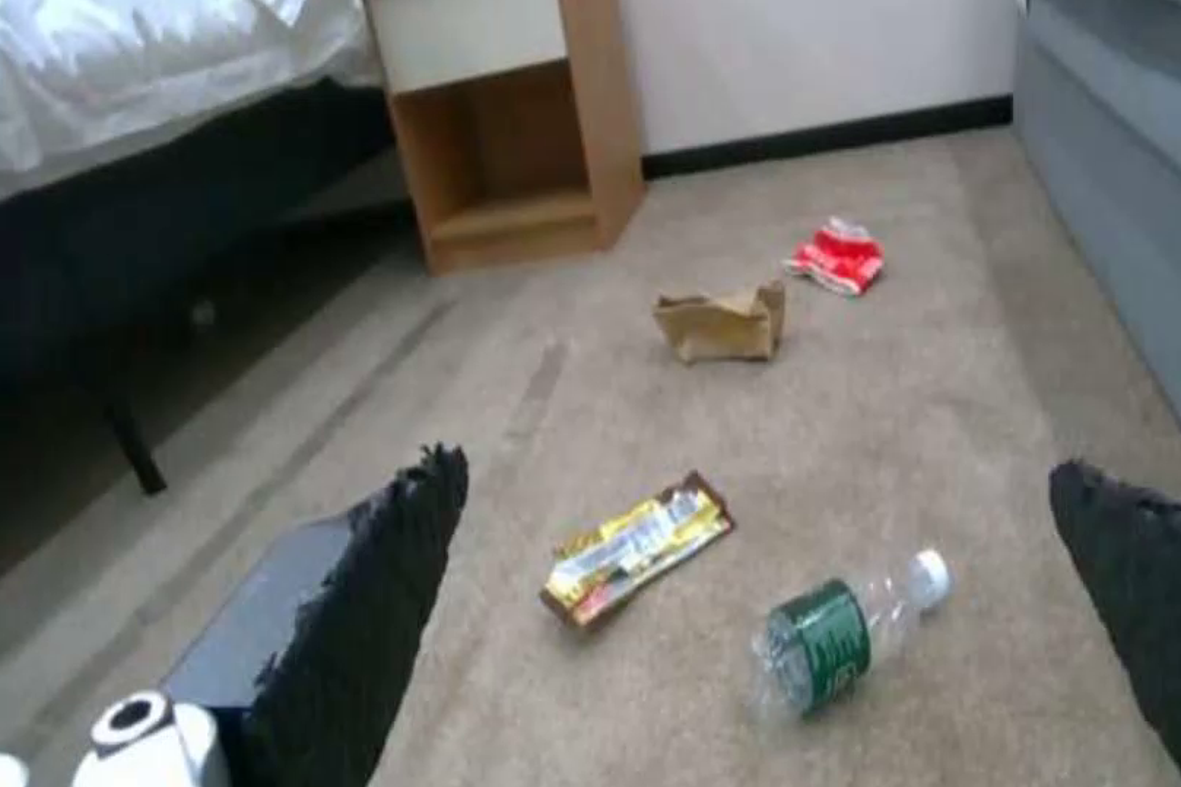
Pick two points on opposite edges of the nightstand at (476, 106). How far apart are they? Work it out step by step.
Physical size ≈ 48.7 cm
Edge pixels: (393, 121), (628, 80)
Size in pixels = sqrt((628 - 393)^2 + (121 - 80)^2) = 239 px
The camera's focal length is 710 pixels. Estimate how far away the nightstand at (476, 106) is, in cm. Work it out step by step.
Depth = focal length * physical size / size in pixels = 710 * 48.7 / 239 = 144.7 cm
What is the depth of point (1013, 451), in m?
0.726
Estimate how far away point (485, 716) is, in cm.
59.8
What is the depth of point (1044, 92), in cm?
121.1
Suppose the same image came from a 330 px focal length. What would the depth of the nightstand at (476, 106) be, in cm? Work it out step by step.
Depth = focal length * physical size / size in pixels = 330 * 48.7 / 239 = 67.2 cm
